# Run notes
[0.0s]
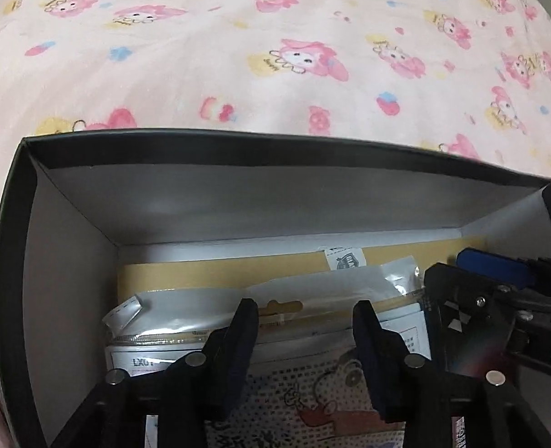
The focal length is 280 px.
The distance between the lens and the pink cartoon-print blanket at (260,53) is 23 centimeters.
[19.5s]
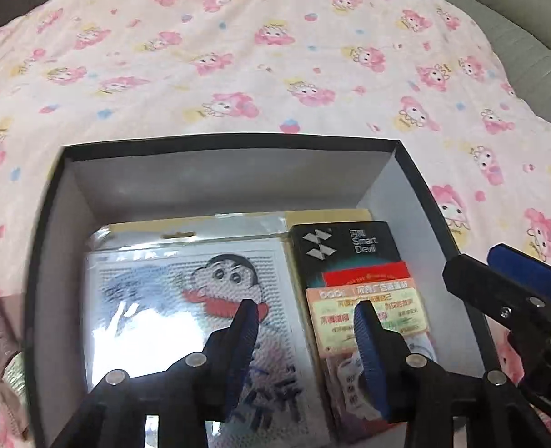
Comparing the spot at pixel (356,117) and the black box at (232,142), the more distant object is the spot at pixel (356,117).
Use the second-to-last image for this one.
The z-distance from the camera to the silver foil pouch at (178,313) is 12 centimeters.
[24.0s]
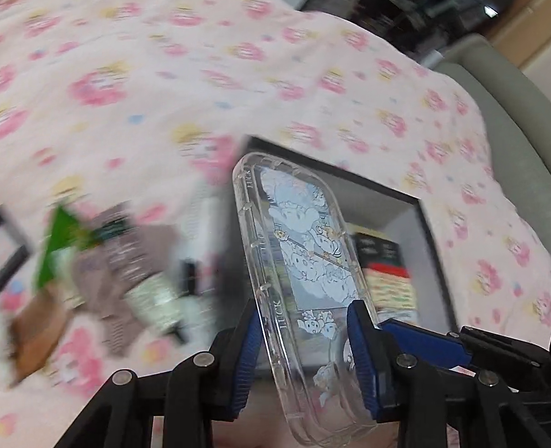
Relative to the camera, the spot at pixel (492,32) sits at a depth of 88 centimeters.
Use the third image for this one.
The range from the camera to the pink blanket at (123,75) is 34 centimeters.
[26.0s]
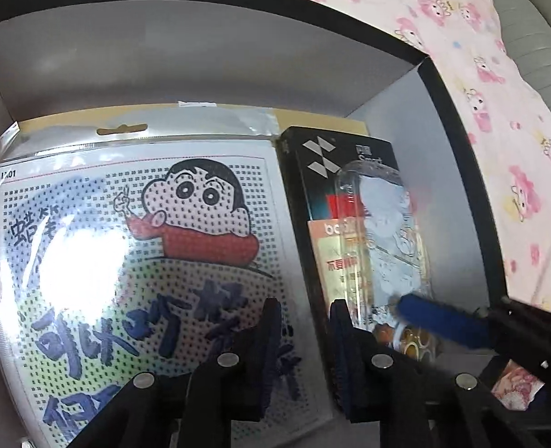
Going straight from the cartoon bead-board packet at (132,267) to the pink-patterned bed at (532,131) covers 54 centimeters.
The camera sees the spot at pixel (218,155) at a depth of 14 centimeters.
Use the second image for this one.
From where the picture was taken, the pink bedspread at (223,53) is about 45 centimeters away.
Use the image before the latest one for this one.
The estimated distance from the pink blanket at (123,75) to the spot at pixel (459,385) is 49 centimeters.
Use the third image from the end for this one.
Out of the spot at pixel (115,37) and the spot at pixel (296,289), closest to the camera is the spot at pixel (296,289).
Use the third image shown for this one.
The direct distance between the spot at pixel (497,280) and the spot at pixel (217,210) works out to 58 centimeters.
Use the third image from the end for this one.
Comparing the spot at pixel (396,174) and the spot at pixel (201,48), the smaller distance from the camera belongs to the spot at pixel (396,174).
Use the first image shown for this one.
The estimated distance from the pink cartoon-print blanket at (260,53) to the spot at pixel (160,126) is 13 centimeters.
